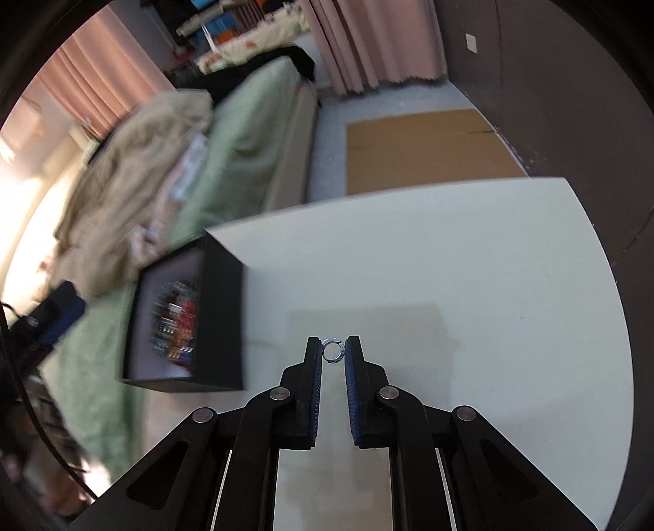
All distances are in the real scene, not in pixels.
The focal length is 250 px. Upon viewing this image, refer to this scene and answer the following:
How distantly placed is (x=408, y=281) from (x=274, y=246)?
0.422 feet

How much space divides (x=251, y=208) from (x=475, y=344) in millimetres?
477

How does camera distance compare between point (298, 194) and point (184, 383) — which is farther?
point (298, 194)

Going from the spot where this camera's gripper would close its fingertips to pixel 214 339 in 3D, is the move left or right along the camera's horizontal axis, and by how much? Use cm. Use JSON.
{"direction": "left", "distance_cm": 8.7}

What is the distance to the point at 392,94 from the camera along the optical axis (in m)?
1.114

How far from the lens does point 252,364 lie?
186 mm

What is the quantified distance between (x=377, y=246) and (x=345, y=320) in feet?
0.209

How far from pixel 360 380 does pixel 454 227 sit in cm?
15.0

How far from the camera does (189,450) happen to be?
46 millimetres

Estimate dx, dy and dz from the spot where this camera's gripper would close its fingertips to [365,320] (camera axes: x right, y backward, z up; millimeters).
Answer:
(23, -43, 10)

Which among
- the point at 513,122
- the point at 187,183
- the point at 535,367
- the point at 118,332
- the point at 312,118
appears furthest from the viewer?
the point at 312,118

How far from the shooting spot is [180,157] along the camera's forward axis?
41.6cm

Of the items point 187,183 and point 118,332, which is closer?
point 118,332

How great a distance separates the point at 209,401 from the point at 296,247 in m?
0.158

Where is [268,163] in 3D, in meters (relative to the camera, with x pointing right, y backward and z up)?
(-0.156, -0.573, 0.298)

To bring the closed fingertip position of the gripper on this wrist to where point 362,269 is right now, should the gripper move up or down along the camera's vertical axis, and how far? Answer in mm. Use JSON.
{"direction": "up", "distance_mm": 45}

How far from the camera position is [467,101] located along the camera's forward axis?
0.908 m

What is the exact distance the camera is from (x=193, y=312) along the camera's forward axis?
15.9cm

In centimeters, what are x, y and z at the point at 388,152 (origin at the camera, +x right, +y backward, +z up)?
(22.8, -88.7, 51.1)

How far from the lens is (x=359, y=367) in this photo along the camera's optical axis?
0.287ft

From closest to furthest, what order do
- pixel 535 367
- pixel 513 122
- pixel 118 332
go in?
pixel 535 367
pixel 118 332
pixel 513 122

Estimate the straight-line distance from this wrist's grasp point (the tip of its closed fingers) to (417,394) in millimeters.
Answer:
64

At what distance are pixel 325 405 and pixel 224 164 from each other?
0.450 meters

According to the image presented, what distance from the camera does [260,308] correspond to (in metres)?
0.207

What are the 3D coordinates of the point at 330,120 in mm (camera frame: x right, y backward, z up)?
(-2, -1159, 869)

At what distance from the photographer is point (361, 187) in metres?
0.845

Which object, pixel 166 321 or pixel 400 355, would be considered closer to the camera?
pixel 400 355
